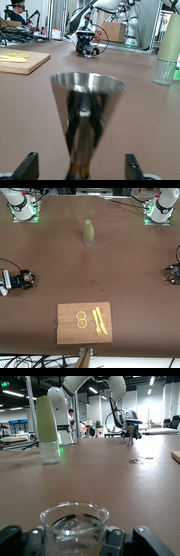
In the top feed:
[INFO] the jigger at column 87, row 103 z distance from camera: 11.4 cm
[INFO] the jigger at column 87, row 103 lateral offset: 0.7 cm to the right
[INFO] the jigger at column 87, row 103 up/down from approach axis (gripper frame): 5.9 cm up
